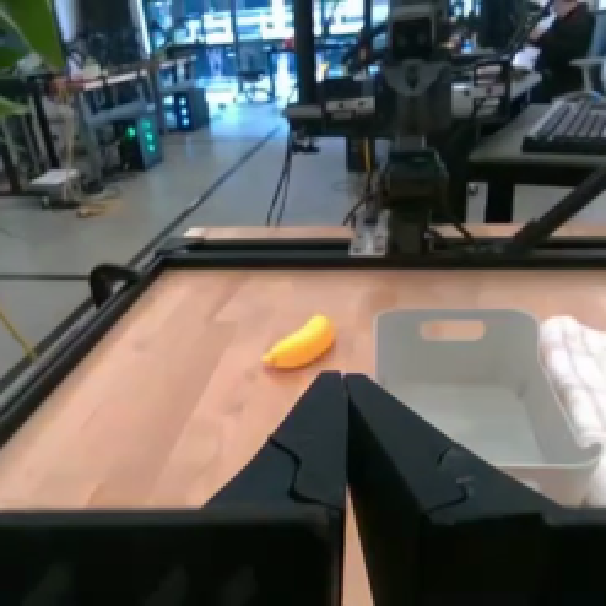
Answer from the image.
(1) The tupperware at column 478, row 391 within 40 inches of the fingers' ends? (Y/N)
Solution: Y
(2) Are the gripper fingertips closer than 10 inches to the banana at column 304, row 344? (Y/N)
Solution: N
